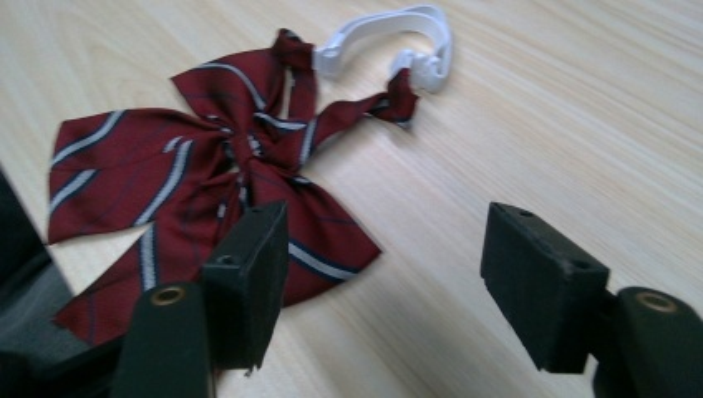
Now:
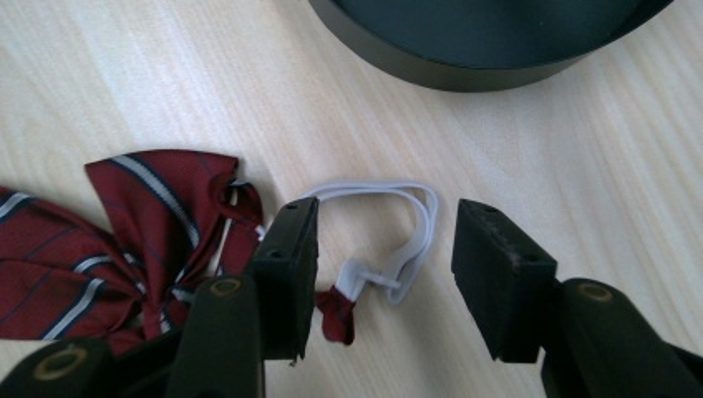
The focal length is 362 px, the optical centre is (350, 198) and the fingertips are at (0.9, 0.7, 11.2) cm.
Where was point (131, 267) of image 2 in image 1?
[216, 120]
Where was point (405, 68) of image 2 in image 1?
out of view
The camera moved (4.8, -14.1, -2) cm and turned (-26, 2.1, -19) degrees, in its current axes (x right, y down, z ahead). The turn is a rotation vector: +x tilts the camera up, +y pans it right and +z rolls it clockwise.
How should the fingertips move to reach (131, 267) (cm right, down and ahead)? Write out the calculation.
Match in image 1: (216, 120)
Lens distortion: small
Corrected for the turn = (216, 120) rotated by (26, -2.1, 19) degrees = (236, -147)
Disparity in y = -147 - 267 = -414 px
Pixels from centre = -147 - 198 = -345 px
Depth = (focal length * move down - pixels from centre * move ahead) / disparity = (362 * (-14.1) - (-345) * (-2)) / (-414) = (-5104.2 - 690) / (-414) = -5794.2 / (-414) = 14.0 cm
Right of the camera = (x - centre x) * depth / focal length = (131 - 350) * 14.0 / 362 = -8.5 cm
Down from the camera = (y - centre y) * depth / focal length = (267 - 198) * 14.0 / 362 = 2.7 cm
From the fingertips = (right, down, depth) - fingertips = (-8.5, 2.7, 14.0) - (0.9, 0.7, 11.2) = (-9.4, 2.0, 2.8) cm
Would closing now pinch that exact spot? no
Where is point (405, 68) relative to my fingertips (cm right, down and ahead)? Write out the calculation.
Match in image 1: out of view, so can't triangulate
Depth by eye ~ 12.7 cm
Right of the camera = (x - centre x) * depth / focal length = (405 - 350) * 12.7 / 362 = 1.9 cm
Down from the camera = (y - centre y) * depth / focal length = (68 - 198) * 12.7 / 362 = -4.6 cm
From the fingertips = (right, down, depth) - fingertips = (1.9, -4.6, 12.7) - (0.9, 0.7, 11.2) = (1.0, -5.3, 1.5) cm
Would closing now pinch that exact spot? no
